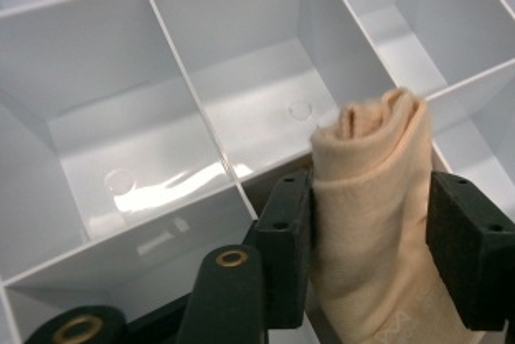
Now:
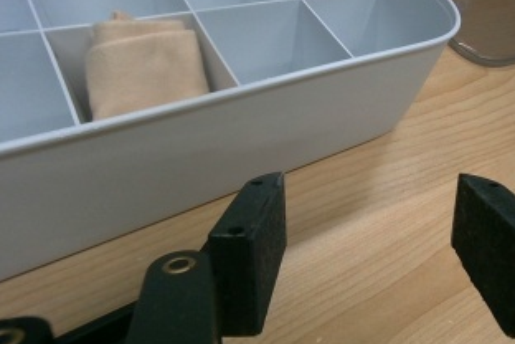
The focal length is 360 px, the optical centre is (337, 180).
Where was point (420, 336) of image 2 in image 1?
out of view
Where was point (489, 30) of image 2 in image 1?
out of view
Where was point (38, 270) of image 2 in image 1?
out of view
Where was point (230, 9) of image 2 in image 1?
[453, 89]
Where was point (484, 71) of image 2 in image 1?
out of view
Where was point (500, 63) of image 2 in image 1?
out of view
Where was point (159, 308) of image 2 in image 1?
on the gripper
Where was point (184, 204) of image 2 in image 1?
out of view
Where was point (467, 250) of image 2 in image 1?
on the gripper
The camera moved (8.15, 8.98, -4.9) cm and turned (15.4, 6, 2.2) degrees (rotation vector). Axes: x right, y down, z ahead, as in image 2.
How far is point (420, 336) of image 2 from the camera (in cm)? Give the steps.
Match in image 1: out of view, so can't triangulate
Depth ≈ 16.9 cm
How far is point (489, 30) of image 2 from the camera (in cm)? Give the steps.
Match in image 1: out of view, so can't triangulate
Depth ≈ 34.4 cm
